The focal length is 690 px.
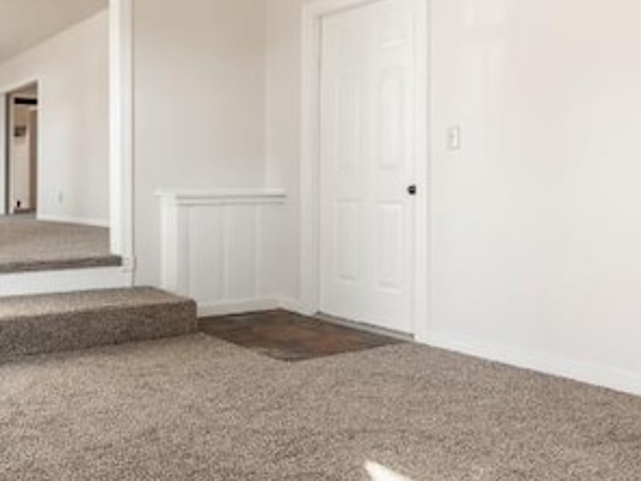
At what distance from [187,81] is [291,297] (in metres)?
1.64

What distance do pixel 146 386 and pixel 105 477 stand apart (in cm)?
93

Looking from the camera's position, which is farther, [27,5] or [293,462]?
[27,5]

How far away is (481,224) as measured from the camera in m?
3.65

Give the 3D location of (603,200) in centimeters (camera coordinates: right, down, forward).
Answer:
(117, -18, 320)

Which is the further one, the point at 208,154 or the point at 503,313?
the point at 208,154

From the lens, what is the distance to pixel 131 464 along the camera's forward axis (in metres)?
2.08

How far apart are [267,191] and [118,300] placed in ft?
4.66

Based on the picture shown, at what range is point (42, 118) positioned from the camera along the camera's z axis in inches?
328

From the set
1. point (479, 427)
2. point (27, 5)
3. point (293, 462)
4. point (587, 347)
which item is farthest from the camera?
point (27, 5)

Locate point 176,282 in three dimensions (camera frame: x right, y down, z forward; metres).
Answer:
(-0.93, 0.27, 4.37)

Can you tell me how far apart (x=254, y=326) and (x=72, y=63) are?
481 centimetres

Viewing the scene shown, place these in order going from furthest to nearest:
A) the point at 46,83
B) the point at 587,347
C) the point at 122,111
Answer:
the point at 46,83 → the point at 122,111 → the point at 587,347

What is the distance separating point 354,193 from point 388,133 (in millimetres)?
459

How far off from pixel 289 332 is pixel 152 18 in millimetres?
2151

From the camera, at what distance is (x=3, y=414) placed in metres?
2.46

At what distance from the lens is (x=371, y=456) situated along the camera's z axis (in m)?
2.29

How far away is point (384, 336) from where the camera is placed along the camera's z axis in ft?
13.4

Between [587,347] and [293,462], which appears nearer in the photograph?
[293,462]

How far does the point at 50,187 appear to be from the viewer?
27.3 ft

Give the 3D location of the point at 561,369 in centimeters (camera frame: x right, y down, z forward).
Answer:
(104, 56, 338)

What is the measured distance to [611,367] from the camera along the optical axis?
10.6ft

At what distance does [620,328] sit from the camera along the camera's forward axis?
3192 mm
